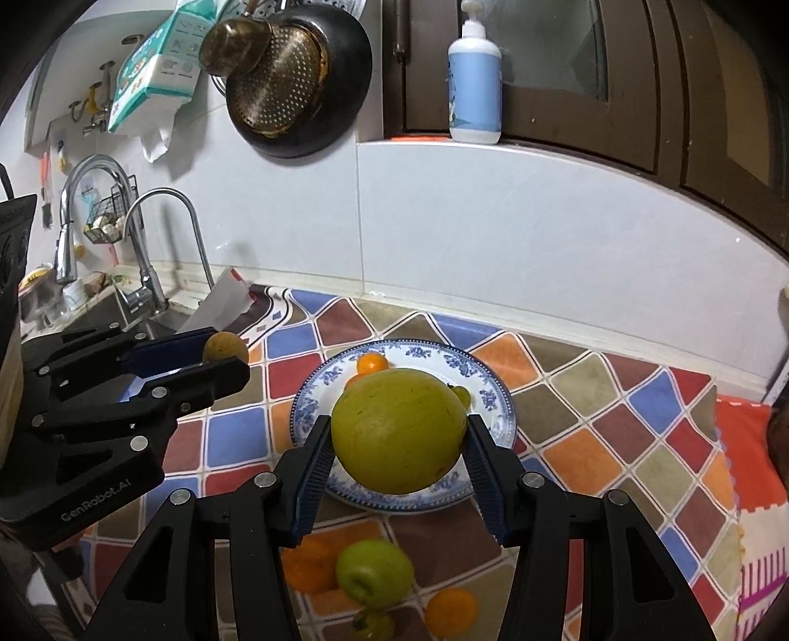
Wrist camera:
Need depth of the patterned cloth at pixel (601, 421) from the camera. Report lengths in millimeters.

about 276 mm

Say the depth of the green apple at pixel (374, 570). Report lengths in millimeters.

about 140 mm

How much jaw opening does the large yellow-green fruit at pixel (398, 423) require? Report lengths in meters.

about 0.05 m

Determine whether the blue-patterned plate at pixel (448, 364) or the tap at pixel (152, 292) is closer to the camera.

the blue-patterned plate

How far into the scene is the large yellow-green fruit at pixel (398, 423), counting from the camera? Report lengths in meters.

about 0.10 m

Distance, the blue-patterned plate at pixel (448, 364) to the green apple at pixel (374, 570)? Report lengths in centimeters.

about 25 cm

